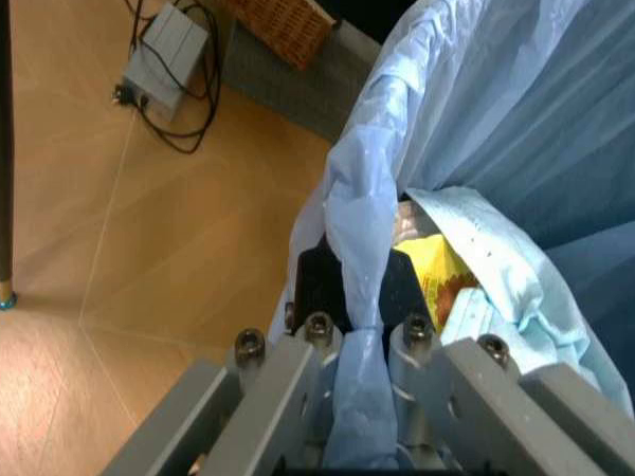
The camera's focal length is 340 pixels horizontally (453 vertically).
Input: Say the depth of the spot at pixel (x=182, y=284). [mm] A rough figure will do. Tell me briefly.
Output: Close to 814 millimetres.
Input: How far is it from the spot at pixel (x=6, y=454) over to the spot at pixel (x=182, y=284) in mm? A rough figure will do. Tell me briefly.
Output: approx 368 millimetres
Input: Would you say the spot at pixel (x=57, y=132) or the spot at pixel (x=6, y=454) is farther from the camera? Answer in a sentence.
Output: The spot at pixel (x=57, y=132) sits farther back.
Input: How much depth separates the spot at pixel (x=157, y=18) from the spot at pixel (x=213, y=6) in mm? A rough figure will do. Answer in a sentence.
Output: My estimate is 150 millimetres.
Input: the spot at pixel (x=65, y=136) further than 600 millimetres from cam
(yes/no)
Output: Yes
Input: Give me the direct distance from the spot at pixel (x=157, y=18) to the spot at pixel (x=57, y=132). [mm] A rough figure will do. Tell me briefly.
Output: roughly 341 millimetres
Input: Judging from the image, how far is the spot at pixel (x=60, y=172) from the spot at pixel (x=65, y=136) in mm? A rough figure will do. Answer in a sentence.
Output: The distance is about 71 millimetres.
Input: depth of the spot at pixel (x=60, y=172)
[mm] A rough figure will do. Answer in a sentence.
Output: The spot at pixel (x=60, y=172) sits about 755 millimetres away.
